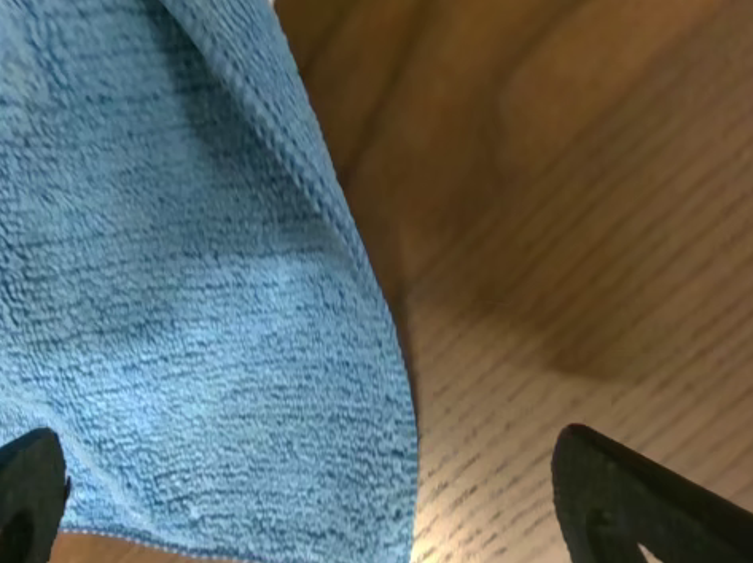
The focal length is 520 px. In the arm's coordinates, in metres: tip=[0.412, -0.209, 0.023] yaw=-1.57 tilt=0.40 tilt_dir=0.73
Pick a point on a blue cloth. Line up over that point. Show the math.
Blue cloth: at (83, 266)
Going straight down, the gripper lands at: (336, 406)
Gap right in the image ≈ -0.055 m
Gap up in the image ≈ 0.034 m
Image right, in the arm's axes = (cos(yaw), sin(yaw)) = (cos(-1.57), sin(-1.57)) = (0.001, -1.000)
Image up, in the arm's axes = (-sin(yaw), cos(yaw)) = (1.000, 0.001)
Move = gap right · image right + gap up · image up = -0.055 · (0.001, -1.000) + 0.034 · (1.000, 0.001) = (0.034, 0.055) m
Goal = tip + move = (0.412, -0.209) + (0.034, 0.055) = (0.446, -0.154) m
Distance to move = √(0.034² + 0.055²) = 0.065 m
Lined up already (within 0.02 m)? 0.065 ≥ 0.02, so no
